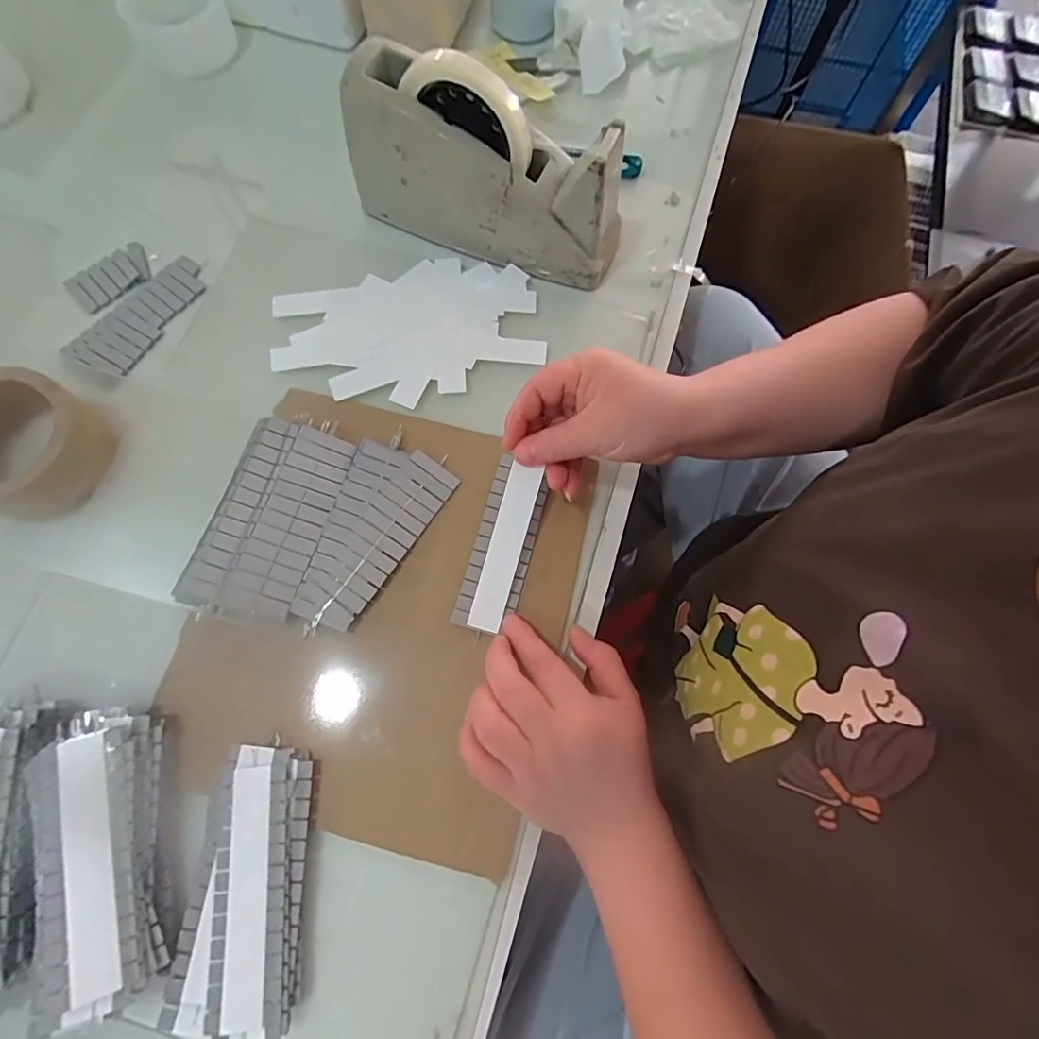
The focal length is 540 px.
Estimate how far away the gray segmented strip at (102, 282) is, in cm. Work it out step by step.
Endpoints: (74, 300), (147, 256)
Physical span ≈ 6.9 cm
Span in the image = √((147 − 74)² + (300 − 256)²) = 85 px
Distance from the camera = focal length × physical span ÷ span in the image = 540 × 6.9 ÷ 85 = 43.8 cm
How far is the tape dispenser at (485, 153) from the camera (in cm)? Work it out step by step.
Endpoints: (340, 105), (618, 206)
Physical span ≈ 22.2 cm
Span in the image = √((618 − 340)² + (206 − 105)²) = 296 px
Distance from the camera = focal length × physical span ÷ span in the image = 540 × 22.2 ÷ 296 = 40.5 cm
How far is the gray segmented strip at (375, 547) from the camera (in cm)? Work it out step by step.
Endpoints: (419, 452), (294, 618)
Physical span ≈ 14.0 cm
Span in the image = √((419 − 294)² + (618 − 452)²) = 208 px
Distance from the camera = focal length × physical span ÷ span in the image = 540 × 14.0 ÷ 208 = 36.3 cm
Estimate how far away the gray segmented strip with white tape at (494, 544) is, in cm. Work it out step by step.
Endpoints: (527, 468), (479, 631)
Physical span ≈ 11.7 cm
Span in the image = √((527 − 479)² + (631 − 468)²) = 170 px
Distance from the camera = focal length × physical span ÷ span in the image = 540 × 11.7 ÷ 170 = 37.2 cm
